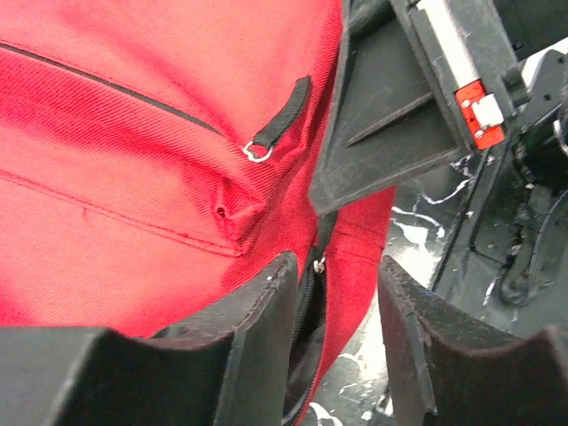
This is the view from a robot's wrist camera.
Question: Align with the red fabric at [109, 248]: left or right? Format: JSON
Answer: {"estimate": "left"}

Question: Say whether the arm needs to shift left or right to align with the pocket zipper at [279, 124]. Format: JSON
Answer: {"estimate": "left"}

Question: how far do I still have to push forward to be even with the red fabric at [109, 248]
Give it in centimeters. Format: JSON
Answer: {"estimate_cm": 1.7}

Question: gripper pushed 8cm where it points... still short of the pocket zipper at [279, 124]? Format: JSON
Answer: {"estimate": false}

